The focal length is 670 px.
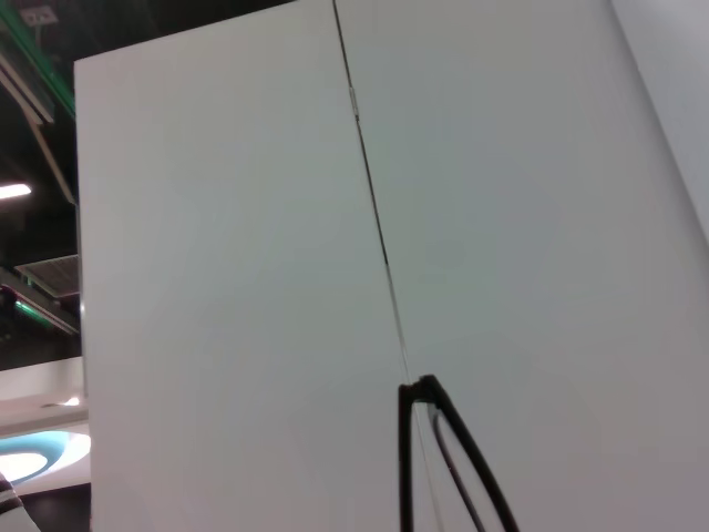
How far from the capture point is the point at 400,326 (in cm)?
83.1

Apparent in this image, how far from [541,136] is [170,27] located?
297.4cm

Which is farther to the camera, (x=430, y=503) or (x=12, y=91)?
(x=12, y=91)

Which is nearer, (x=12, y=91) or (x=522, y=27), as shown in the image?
(x=522, y=27)

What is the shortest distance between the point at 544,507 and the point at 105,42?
130.25 inches

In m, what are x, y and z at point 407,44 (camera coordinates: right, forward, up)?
(0.064, 0.959, 0.317)

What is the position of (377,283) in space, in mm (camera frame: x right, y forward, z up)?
(19, 852, -20)

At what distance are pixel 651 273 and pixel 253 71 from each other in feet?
1.996

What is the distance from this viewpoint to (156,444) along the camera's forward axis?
2.663 feet

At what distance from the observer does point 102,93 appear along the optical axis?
100.1cm

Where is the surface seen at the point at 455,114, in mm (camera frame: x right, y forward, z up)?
(127, 914, 208)

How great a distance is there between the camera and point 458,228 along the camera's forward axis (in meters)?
0.864

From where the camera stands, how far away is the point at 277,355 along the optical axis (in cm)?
83.5

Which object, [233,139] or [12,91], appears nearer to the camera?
[233,139]

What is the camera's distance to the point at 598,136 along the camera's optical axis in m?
0.880

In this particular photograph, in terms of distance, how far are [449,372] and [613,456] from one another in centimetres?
20.3

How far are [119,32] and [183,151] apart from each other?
108.53 inches

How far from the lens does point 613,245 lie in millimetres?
836

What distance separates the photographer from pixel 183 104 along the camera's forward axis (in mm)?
976

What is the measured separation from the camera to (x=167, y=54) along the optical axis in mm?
1011

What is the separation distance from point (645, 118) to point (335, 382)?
524mm
